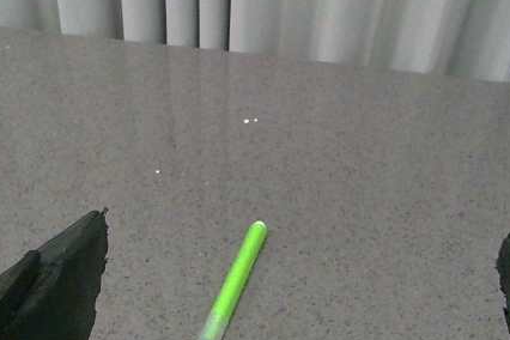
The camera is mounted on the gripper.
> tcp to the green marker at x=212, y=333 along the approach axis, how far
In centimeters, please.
~14 cm
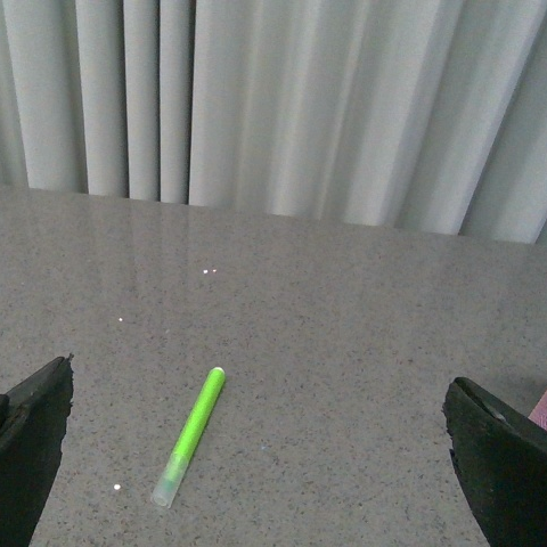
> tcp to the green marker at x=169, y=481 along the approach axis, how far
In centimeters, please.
~13 cm
